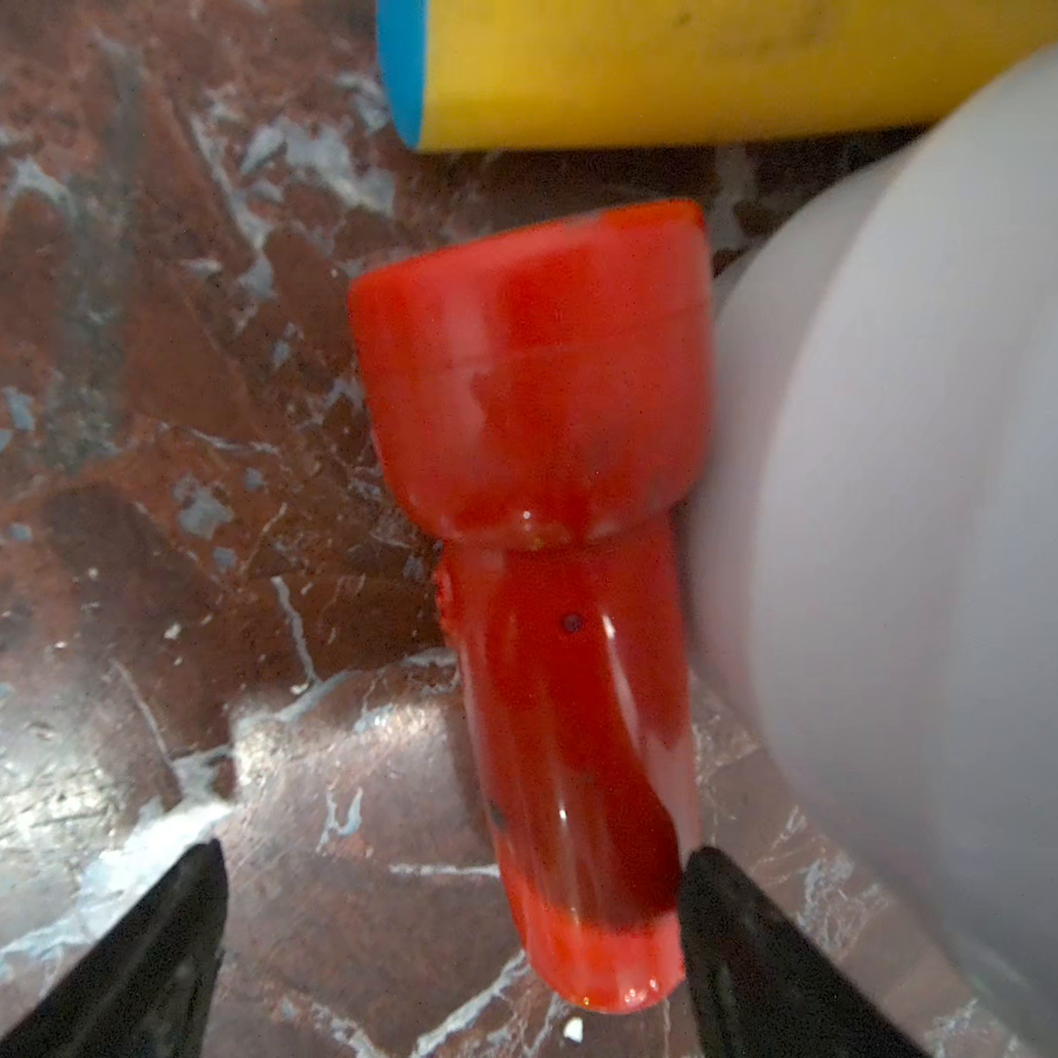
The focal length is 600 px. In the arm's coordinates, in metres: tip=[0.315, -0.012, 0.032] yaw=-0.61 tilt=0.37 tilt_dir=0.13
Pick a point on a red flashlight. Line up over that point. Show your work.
Red flashlight: pixel (563, 648)
Spot straight below the gripper: (413, 774)
Offset right in the image ≈ 0.011 m
Offset up in the image ≈ 0.040 m
Image right, in the arm's axes = (cos(yaw), sin(yaw)) = (cos(-0.61), sin(-0.61)) = (0.820, -0.573)
Image up, in the arm's axes = (-sin(yaw), cos(yaw)) = (0.573, 0.820)
Move = offset right × image right + offset up × image up = 0.011 × (0.820, -0.573) + 0.040 × (0.573, 0.820) = (0.032, 0.026) m
Target = tip + move = (0.315, -0.012) + (0.032, 0.026) = (0.347, 0.014) m
Distance to move = √(0.032² + 0.026²) = 0.041 m
Already lined up (within 0.02 m)? 0.041 ≥ 0.02, so no
